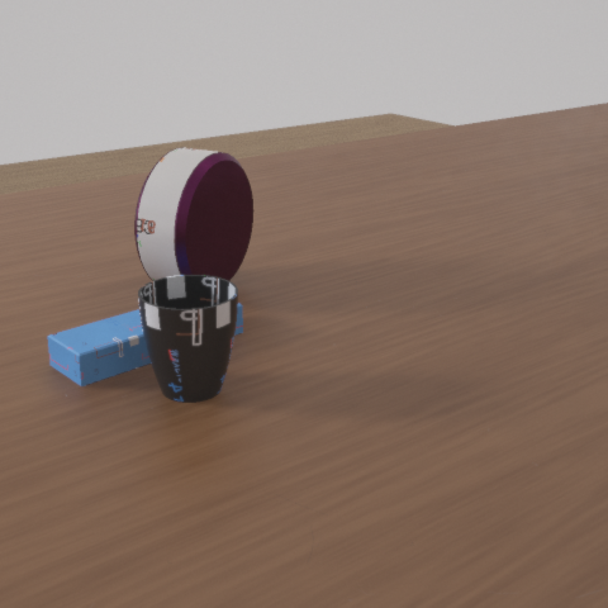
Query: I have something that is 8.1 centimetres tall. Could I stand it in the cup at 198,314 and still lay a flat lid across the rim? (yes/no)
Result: No.
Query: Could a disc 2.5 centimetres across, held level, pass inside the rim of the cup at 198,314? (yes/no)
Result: Yes.
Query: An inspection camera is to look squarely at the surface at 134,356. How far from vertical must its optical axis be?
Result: About 90 deg.
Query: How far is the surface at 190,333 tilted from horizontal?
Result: About 85 deg.
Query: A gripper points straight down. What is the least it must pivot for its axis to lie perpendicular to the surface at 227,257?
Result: About 90 deg.
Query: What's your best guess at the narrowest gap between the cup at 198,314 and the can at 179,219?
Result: About 7.2 centimetres.
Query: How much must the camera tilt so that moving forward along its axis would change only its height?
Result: About 68 deg.
